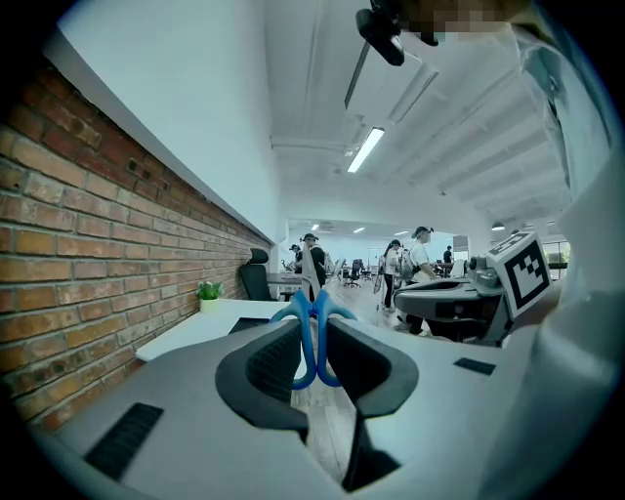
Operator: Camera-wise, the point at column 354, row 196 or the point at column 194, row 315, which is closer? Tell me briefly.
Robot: The closer one is the point at column 194, row 315.
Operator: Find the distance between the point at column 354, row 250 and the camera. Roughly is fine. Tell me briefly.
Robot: 5.2 meters or so.
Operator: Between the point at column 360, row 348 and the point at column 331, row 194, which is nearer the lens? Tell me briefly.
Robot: I'd say the point at column 360, row 348.
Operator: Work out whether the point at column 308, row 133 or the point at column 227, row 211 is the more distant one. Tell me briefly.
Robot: The point at column 308, row 133 is more distant.
